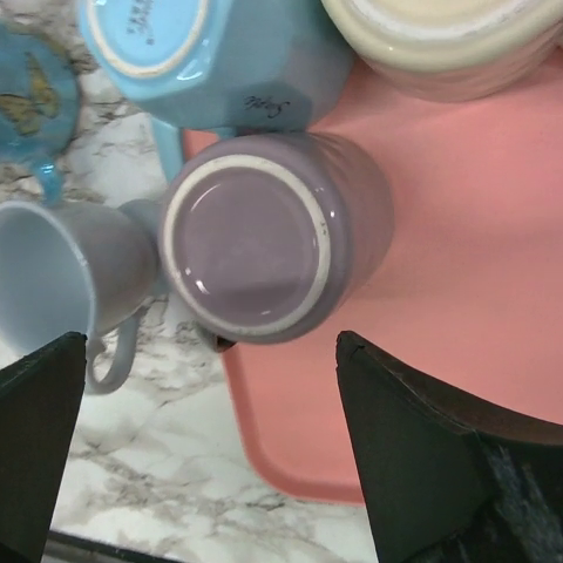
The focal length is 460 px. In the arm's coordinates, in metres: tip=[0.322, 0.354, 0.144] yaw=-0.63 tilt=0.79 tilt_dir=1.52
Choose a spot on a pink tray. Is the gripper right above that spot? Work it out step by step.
Pink tray: pixel (481, 298)
Where the gripper would land: (258, 314)
Offset right in the image ~ 0.077 m
Offset up in the image ~ -0.006 m (measured in the arm's xy plane; from this camera angle, the point appears above the landing spot)
Image right, in the arm's axes = (cos(yaw), sin(yaw)) = (cos(-0.63), sin(-0.63)) = (0.808, -0.589)
Image up, in the arm's axes = (-sin(yaw), cos(yaw)) = (0.589, 0.808)
Move = offset right * image right + offset up * image up = 0.077 * (0.808, -0.589) + (-0.006) * (0.589, 0.808) = (0.059, -0.050) m
New position = tip + move = (0.322, 0.354) + (0.059, -0.050) = (0.381, 0.304) m
Length of the move = sqrt(0.059**2 + (-0.050)**2) = 0.077 m
Lined up (within 0.02 m)? 0.077 >= 0.02, so no
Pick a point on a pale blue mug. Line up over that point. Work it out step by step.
Pale blue mug: pixel (226, 67)
Where the gripper would land: (258, 314)
Offset right in the image ~ -0.002 m
Offset up in the image ~ 0.086 m
Image right, in the arm's axes = (cos(yaw), sin(yaw)) = (cos(-0.63), sin(-0.63)) = (0.808, -0.589)
Image up, in the arm's axes = (-sin(yaw), cos(yaw)) = (0.589, 0.808)
Move = offset right * image right + offset up * image up = -0.002 * (0.808, -0.589) + 0.086 * (0.589, 0.808) = (0.049, 0.071) m
New position = tip + move = (0.322, 0.354) + (0.049, 0.071) = (0.371, 0.425) m
Length of the move = sqrt(0.049**2 + 0.071**2) = 0.086 m
Already lined up (within 0.02 m)? 0.086 >= 0.02, so no
